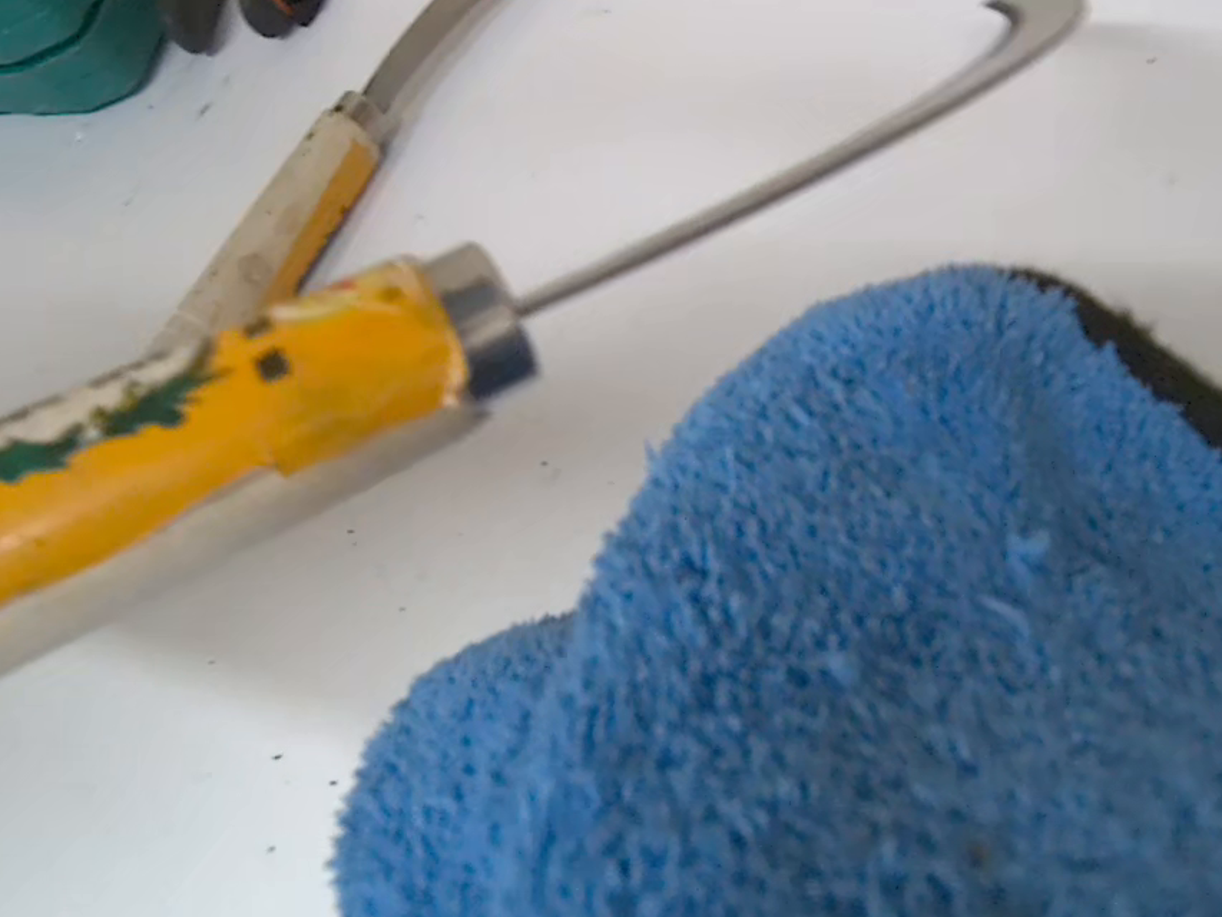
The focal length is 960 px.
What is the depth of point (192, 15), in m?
0.367
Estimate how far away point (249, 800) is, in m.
0.251
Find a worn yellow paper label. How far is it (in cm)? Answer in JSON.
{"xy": [23, 502], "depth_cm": 11.8}
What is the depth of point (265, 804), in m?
0.249
